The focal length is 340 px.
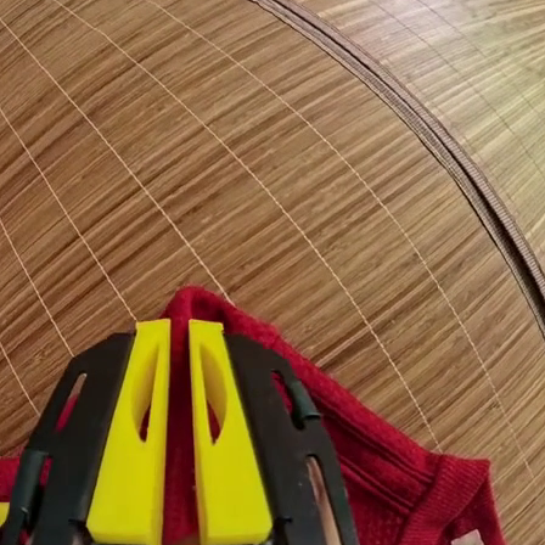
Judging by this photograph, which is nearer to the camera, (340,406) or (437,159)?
(340,406)

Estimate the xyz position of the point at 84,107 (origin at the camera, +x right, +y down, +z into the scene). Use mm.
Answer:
(-158, -158, 264)

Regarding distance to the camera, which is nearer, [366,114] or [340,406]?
[340,406]

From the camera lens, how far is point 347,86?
27.6 centimetres

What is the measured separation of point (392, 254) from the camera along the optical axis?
9.68 inches

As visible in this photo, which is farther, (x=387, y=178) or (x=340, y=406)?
(x=387, y=178)

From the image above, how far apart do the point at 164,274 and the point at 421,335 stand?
7.39 inches

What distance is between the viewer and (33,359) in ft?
0.699

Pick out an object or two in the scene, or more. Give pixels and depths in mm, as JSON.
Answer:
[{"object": "red sweater", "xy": [410, 493], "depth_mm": 200}, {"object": "bamboo mat", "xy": [235, 111], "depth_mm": 265}]

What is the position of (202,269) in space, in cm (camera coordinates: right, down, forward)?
(-4.8, -0.3, 23.5)

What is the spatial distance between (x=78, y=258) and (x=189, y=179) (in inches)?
4.09

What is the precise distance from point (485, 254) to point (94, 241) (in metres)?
0.304

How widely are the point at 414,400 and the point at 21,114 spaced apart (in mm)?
425

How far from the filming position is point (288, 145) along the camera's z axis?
0.852 ft

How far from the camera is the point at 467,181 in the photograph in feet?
0.864

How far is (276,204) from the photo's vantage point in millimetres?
248

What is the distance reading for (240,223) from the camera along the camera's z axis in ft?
0.801

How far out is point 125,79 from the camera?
10.66 inches
